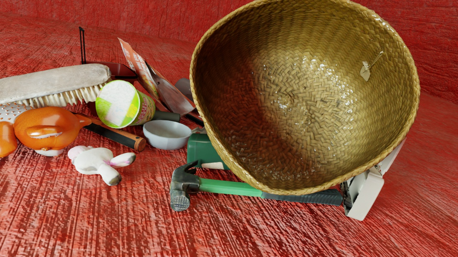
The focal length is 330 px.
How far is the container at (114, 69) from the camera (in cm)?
82.8
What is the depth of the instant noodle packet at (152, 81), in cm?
84.5
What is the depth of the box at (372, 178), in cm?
60.9
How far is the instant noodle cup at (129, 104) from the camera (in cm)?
70.9
